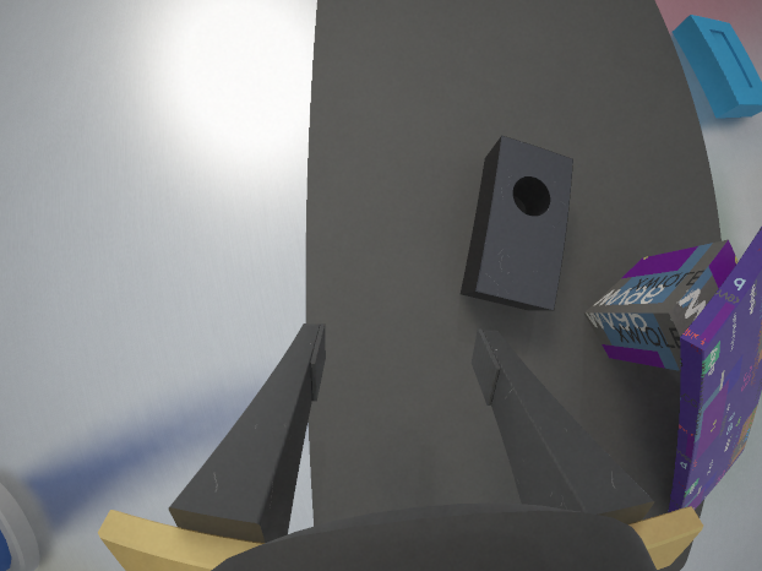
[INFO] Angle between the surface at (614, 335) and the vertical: 0°
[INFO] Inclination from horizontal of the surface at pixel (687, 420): 90°
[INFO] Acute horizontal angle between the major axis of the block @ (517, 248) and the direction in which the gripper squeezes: 80°
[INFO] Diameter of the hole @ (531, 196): 18 mm
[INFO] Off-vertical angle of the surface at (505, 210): 90°
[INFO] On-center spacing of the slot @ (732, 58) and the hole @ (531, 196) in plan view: 246 mm
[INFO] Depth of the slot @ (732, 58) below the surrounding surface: 3 mm
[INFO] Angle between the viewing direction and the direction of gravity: 4°
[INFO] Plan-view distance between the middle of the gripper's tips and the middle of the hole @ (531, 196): 85 mm
